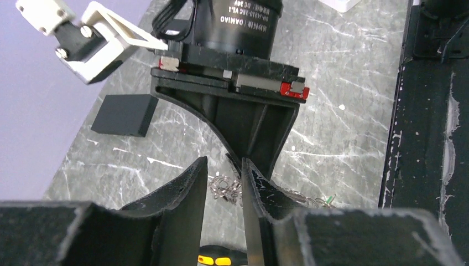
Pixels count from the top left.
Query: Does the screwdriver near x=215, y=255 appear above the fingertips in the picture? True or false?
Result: False.
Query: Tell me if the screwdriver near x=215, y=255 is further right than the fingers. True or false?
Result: False.
